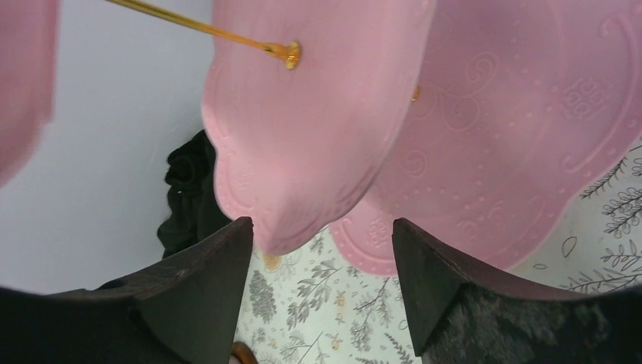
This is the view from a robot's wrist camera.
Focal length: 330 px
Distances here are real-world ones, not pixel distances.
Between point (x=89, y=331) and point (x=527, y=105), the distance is 20.9 centimetres.
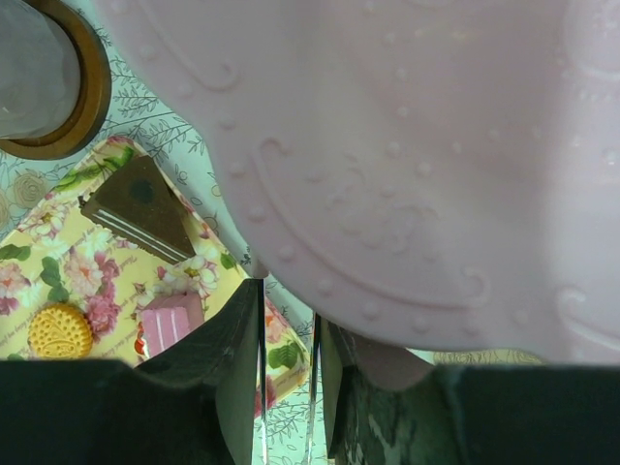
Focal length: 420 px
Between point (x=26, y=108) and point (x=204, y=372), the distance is 24.0 centimetres.
